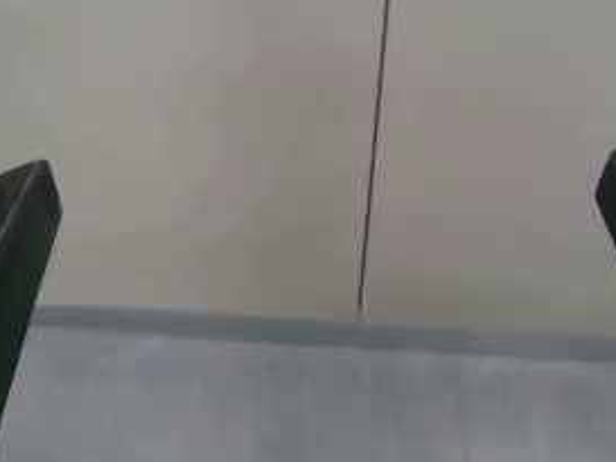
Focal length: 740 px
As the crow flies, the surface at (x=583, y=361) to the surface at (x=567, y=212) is 316 mm.
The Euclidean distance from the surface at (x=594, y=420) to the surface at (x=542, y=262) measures 253 mm.
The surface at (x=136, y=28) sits 566 mm from the camera.
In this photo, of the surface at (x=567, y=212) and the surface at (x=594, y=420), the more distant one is the surface at (x=594, y=420).
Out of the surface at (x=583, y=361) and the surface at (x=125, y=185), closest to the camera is the surface at (x=125, y=185).
